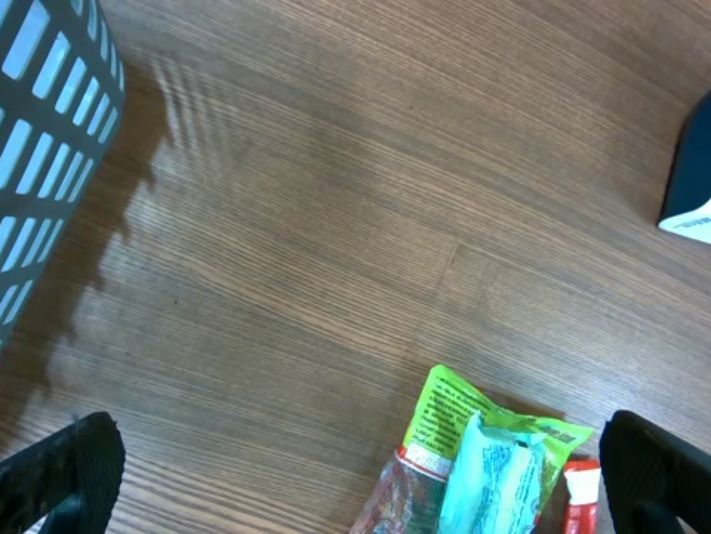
- I need to know which of point (516, 242) and point (122, 110) is farther from the camera.
Options: point (516, 242) | point (122, 110)
- point (516, 242)
- How far from the camera would you say point (496, 374) is?
Options: 0.752 metres | 0.363 metres
- 0.363 metres
- How far from the camera would you say point (182, 163) is?
Options: 0.320 metres | 0.147 metres | 0.068 metres
- 0.320 metres
- Distance between point (667, 249) and point (516, 242) please
Options: 0.136 metres | 0.295 metres | 0.063 metres
- 0.136 metres
- I'm wondering how far point (496, 374) is from point (482, 383).
- 0.013 metres.
- In this picture, how far from the camera is point (482, 383)?
Options: 0.195 metres | 0.362 metres
- 0.362 metres
